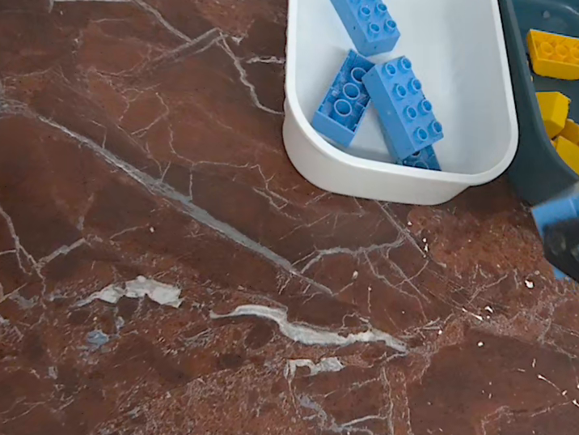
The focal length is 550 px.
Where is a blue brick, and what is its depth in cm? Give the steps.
Pixel: (412, 126)
Edge pixels: (378, 64), (420, 149)
Span in the image = √((420 - 378)² + (149 - 64)²) = 95 px
Real span ≈ 6.3 cm
Depth = focal length × real span / span in the image = 550 × 6.3 / 95 = 36.5 cm
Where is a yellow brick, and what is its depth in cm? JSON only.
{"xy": [558, 56], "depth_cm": 49.1}
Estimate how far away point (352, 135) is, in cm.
38.0
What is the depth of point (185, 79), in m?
0.384
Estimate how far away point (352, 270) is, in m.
0.367
